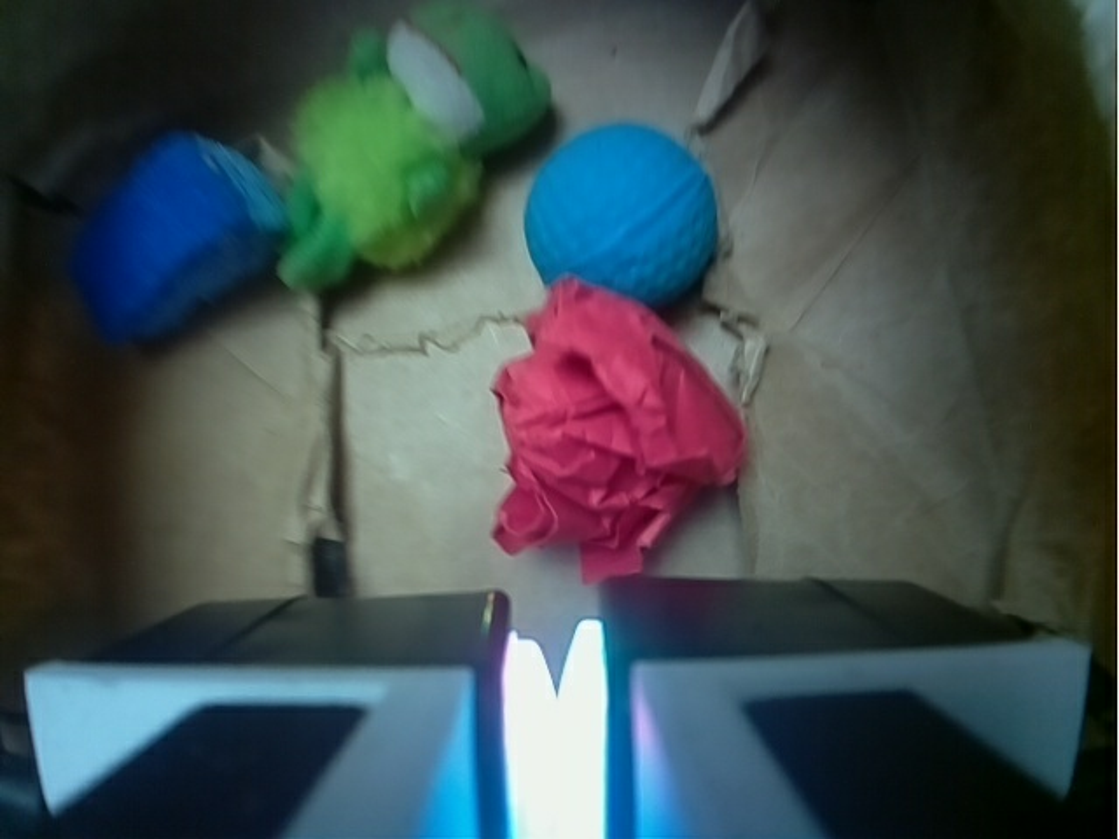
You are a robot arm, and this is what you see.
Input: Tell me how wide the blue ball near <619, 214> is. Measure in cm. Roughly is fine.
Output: 4 centimetres.
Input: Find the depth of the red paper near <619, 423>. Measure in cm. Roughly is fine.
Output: 11 centimetres.
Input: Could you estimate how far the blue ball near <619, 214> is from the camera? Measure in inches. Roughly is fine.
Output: 4 inches.
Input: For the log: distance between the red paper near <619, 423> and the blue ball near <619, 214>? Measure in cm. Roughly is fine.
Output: 4 centimetres.
